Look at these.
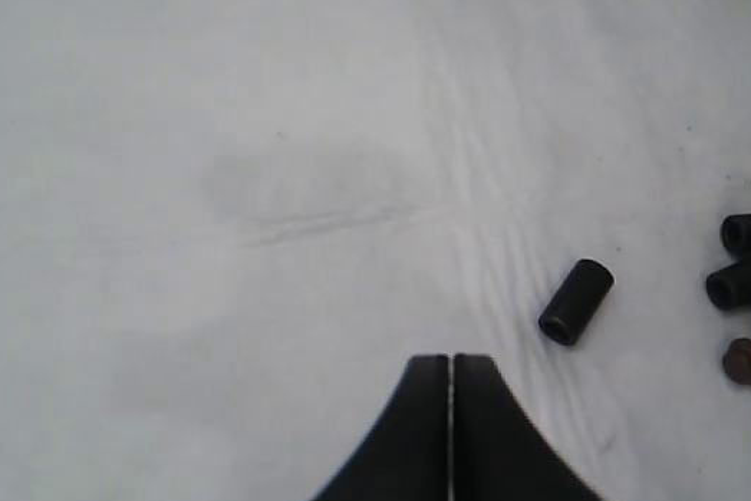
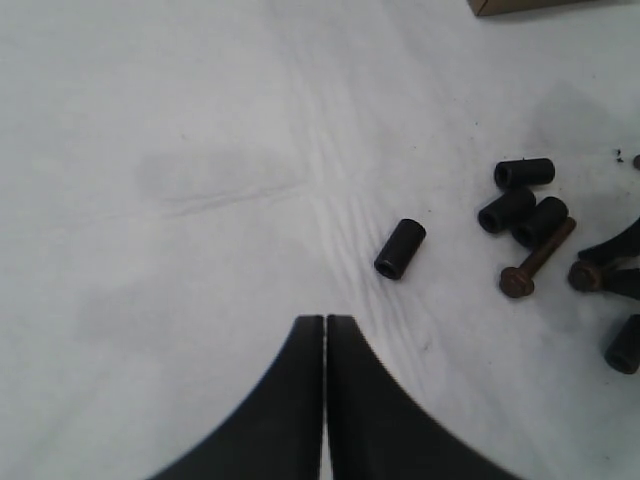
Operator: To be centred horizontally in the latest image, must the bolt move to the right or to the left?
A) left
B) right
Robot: A
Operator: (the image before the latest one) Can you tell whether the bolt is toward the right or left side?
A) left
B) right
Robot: B
